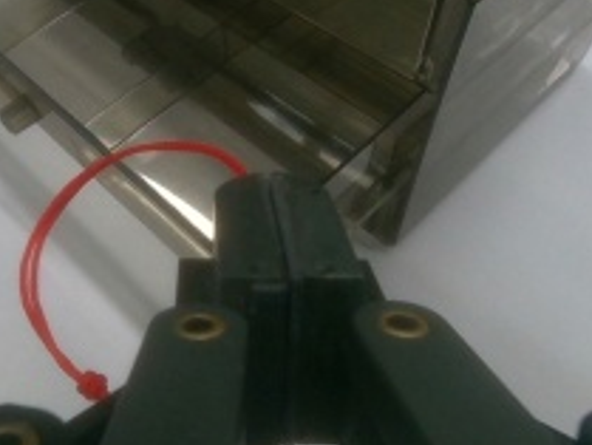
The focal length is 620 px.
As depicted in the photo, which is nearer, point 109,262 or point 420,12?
point 420,12

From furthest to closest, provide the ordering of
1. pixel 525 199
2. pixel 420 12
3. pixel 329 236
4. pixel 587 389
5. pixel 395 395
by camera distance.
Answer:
pixel 525 199
pixel 587 389
pixel 420 12
pixel 329 236
pixel 395 395

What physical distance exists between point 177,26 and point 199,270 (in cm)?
17.6

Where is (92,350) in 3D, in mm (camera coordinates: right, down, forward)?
(-68, 43, 201)

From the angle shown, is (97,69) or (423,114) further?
(97,69)

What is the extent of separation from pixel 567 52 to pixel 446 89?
112 millimetres

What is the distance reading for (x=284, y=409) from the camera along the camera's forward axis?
0.084 meters

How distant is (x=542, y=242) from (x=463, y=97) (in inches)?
3.16

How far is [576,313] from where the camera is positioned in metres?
0.219

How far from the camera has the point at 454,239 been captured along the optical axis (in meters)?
0.232

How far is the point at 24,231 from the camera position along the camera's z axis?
223mm

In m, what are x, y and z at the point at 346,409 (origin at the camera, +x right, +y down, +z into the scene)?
(0.006, 0.023, 0.079)

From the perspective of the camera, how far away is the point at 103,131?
0.826 feet

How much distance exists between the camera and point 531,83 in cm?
23.3

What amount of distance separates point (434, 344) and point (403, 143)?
0.380 feet

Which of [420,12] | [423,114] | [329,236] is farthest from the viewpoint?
[423,114]

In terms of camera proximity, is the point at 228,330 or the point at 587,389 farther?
the point at 587,389

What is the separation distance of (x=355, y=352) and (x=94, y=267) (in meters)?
0.165

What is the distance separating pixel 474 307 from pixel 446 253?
2.1 cm

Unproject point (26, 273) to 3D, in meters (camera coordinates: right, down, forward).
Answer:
(-0.097, 0.019, 0.213)

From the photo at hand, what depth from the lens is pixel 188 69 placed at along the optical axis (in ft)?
0.876

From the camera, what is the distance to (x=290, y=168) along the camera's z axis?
0.245m

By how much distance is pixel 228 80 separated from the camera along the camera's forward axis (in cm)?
26.3
